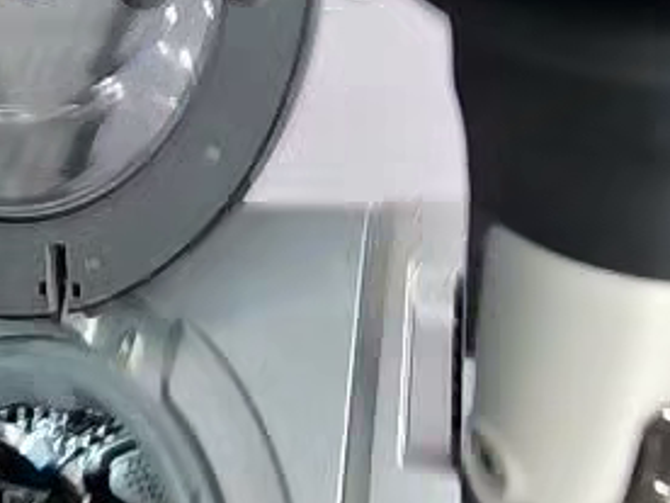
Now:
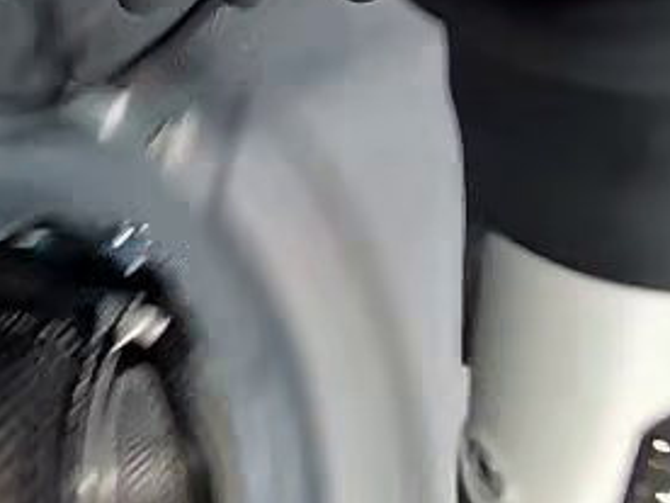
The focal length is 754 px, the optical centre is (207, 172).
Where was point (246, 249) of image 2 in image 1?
[187, 426]
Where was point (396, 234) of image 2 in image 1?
[285, 416]
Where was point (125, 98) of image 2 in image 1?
[103, 318]
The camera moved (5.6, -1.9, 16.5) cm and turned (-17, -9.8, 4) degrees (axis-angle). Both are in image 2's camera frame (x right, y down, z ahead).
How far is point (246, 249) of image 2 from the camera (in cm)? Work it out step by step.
Match in image 1: (187, 426)
Lens distortion: small
With the camera's turn undone = (187, 426) rotated by (17, 9.8, -4) degrees = (325, 191)
Parallax in x = 325 - 246 = 79 px
Pixels from centre = 325 - 207 = 118 px
Depth = (focal length * move right - pixels from centre * move ahead) / parallax = (754 * 5.6 - 118 * 16.5) / 79 = (4222.4 - 1947) / 79 = 2275.4 / 79 = 28.8 cm
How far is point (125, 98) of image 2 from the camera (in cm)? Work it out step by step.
Match in image 1: (103, 318)
Lens distortion: small
With the camera's turn undone = (103, 318) rotated by (17, 9.8, -4) degrees = (236, 94)
Parallax in x = 236 - 125 = 111 px
Pixels from centre = 236 - 207 = 29 px
Depth = (focal length * move right - pixels from centre * move ahead) / parallax = (754 * 5.6 - 29 * 16.5) / 111 = (4222.4 - 478.5) / 111 = 3743.9 / 111 = 33.7 cm
